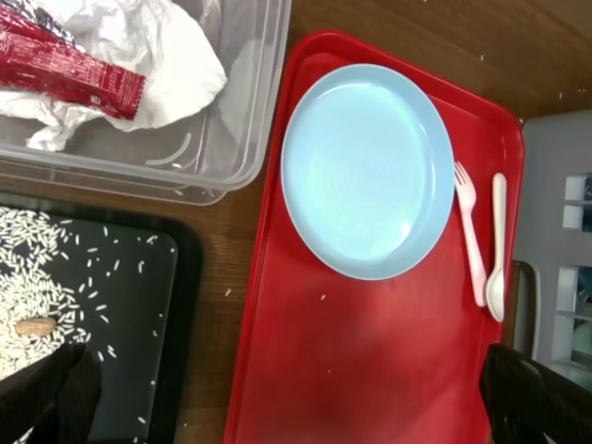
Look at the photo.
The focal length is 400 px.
- Measure how far the light blue plate at (x=368, y=159) is from the gripper's fingertips. I need it in cm. Just the number.
= 29.3
- How far into the scene is the fork at (x=466, y=191), counting from the camera, in cm? Just the number.
= 40.9
- how much do we shift the wrist sideways to center the fingers on the fork at (x=466, y=191)
I need it in cm. Just the number. Count right as positive.
= 18.0
- How far is the spoon at (x=493, y=290) in front of your fingers, counting only the direction they point, in cm? Just the number.
= 27.7
- Which way should the end effector shift to line up with the spoon at (x=493, y=290), left or right?
= right
